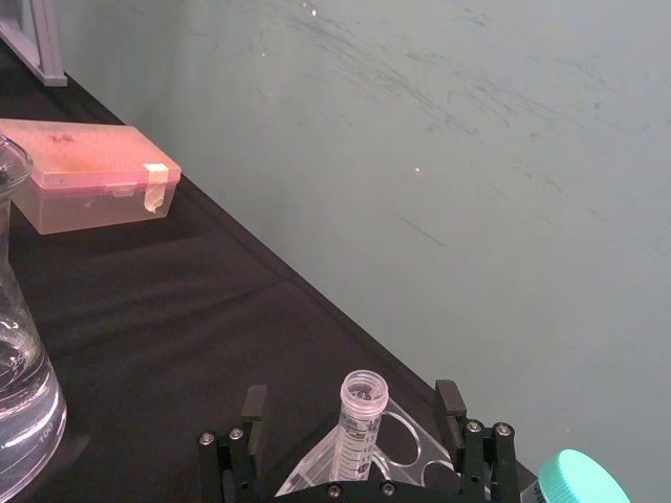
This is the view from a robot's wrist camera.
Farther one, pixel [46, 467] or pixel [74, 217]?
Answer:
Pixel [74, 217]
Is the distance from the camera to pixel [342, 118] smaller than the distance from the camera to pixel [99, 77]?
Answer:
Yes
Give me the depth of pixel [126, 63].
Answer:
Around 99.0 centimeters
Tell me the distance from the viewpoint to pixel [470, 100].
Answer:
Around 60.9 centimeters
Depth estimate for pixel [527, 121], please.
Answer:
Around 57.3 centimeters
